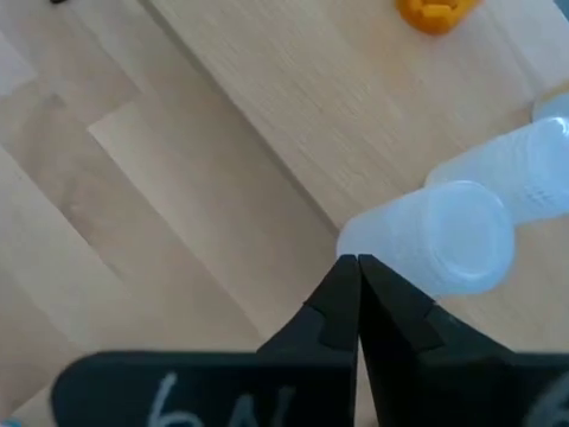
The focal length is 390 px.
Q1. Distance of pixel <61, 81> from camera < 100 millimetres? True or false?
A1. false

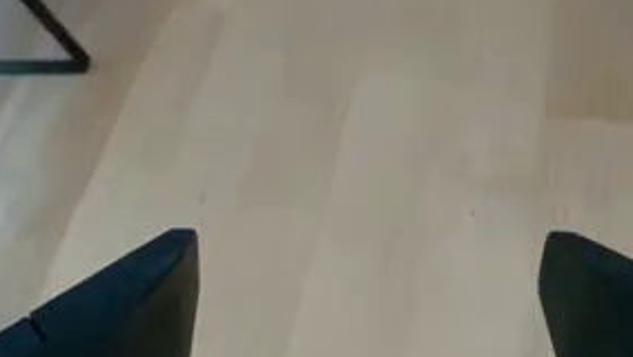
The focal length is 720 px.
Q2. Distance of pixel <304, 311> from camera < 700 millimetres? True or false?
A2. true

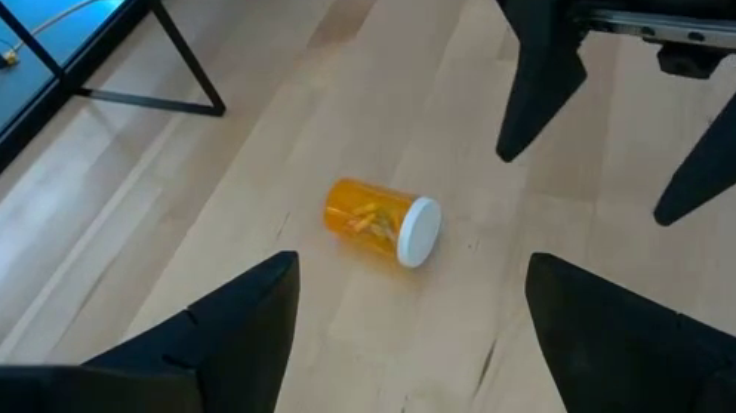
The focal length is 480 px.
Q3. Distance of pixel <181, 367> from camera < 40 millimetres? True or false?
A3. false

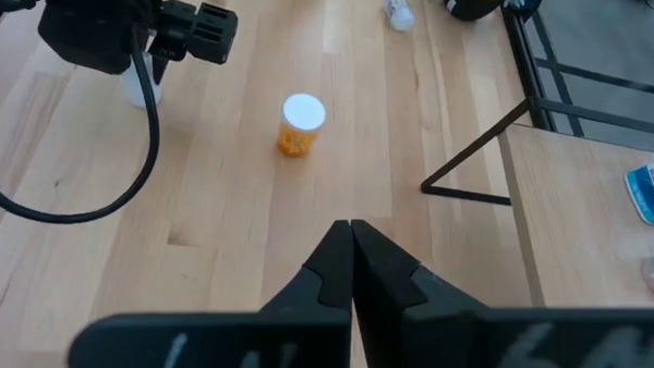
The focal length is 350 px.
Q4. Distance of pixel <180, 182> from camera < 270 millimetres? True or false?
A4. false

